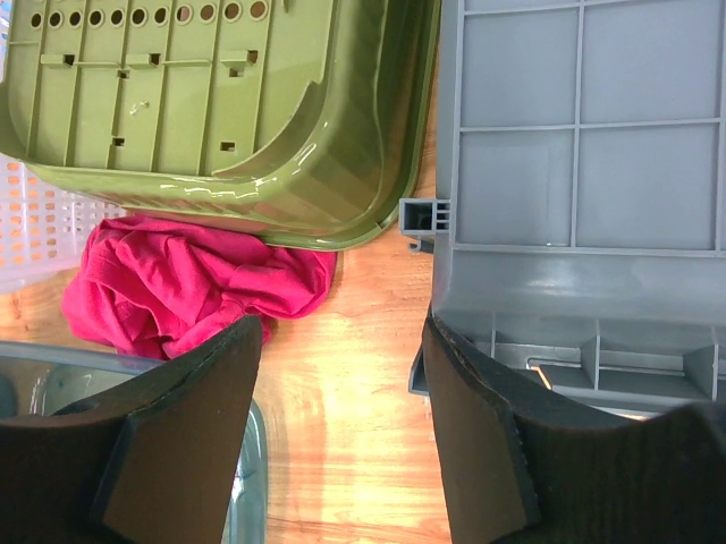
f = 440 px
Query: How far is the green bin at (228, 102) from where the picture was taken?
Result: 9.4 inches.
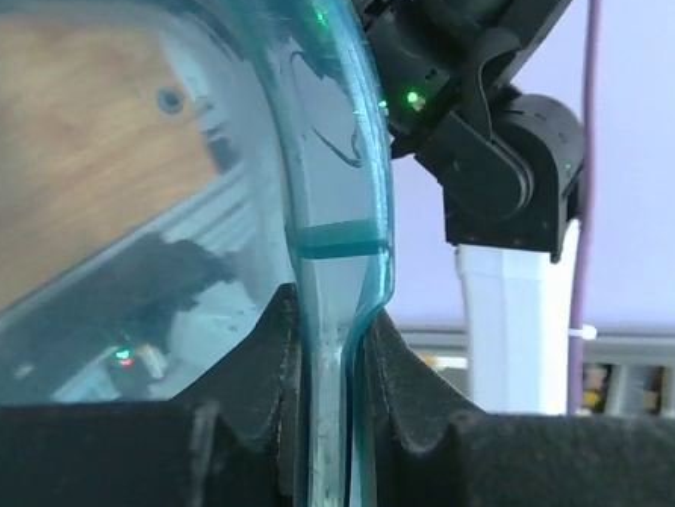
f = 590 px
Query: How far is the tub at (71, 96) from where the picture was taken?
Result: 21.8 inches.
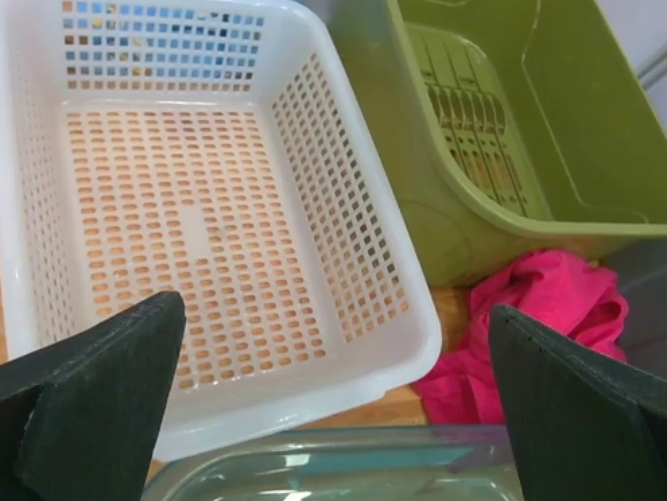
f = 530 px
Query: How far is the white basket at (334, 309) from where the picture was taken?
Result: 17.6 inches.
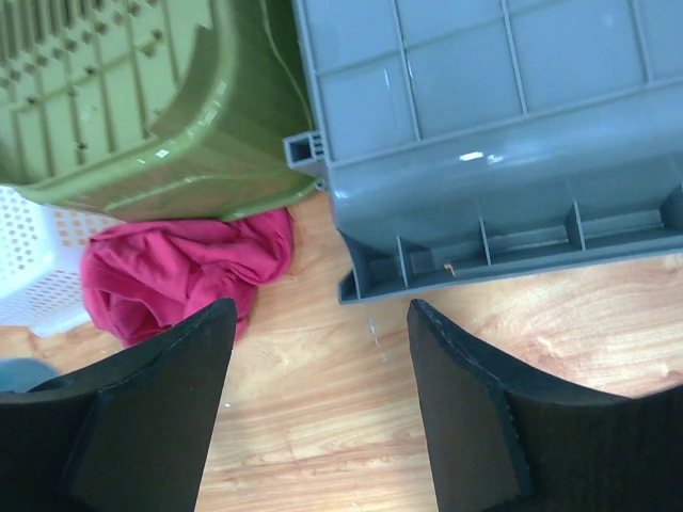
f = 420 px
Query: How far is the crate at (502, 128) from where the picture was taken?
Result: 7.8 inches.
